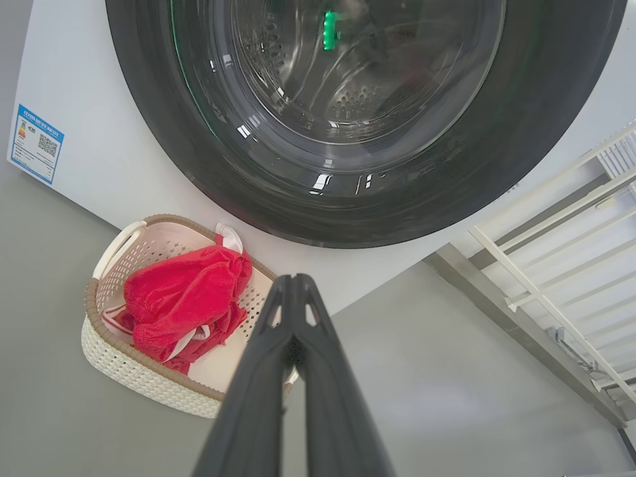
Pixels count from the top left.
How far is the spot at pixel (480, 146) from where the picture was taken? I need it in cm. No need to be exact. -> 36 centimetres
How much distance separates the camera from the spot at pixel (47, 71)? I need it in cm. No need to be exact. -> 36 centimetres
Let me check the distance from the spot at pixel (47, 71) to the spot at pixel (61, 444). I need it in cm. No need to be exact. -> 45 centimetres
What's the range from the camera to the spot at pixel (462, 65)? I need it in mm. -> 349 millimetres
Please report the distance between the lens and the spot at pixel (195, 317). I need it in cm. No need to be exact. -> 38 centimetres
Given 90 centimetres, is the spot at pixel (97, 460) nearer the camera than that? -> yes
